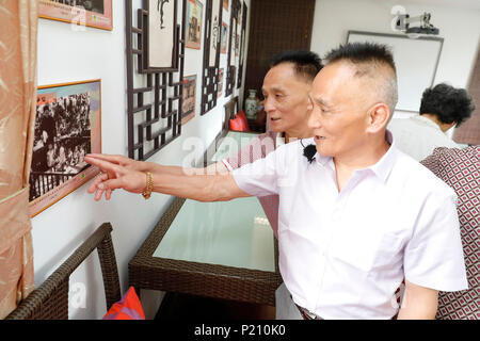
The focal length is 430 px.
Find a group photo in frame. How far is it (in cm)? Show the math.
Position in the image: (64, 141)
Edges: (37, 213), (80, 82)
Size in the image = sqrt((80 - 37)**2 + (213 - 82)**2) = 138 px
Real size ~ 29.6 cm
Depth = focal length * real size / size in the image = 430 * 29.6 / 138 = 92.2 cm
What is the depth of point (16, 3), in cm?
69.9
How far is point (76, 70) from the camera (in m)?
0.936
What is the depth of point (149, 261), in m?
1.306
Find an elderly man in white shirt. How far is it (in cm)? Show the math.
Position in the image: (341, 200)
Edges: (89, 156), (466, 280)
Size in the image = sqrt((466 - 89)**2 + (280 - 156)**2) = 397 px
Real size ~ 95.4 cm
Depth = focal length * real size / size in the image = 430 * 95.4 / 397 = 103.3 cm
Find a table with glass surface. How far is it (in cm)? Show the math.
Position in the image: (211, 247)
Edges: (128, 271), (271, 232)
Size in the image = sqrt((271 - 128)**2 + (271 - 232)**2) = 148 px
Real size ~ 48.8 cm
Depth = focal length * real size / size in the image = 430 * 48.8 / 148 = 141.8 cm
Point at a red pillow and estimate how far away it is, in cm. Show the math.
Position in the image: (126, 308)
Edges: (104, 319), (139, 301)
Size in the image = sqrt((139 - 104)**2 + (319 - 301)**2) = 39 px
Real size ~ 10.1 cm
Depth = focal length * real size / size in the image = 430 * 10.1 / 39 = 111.4 cm
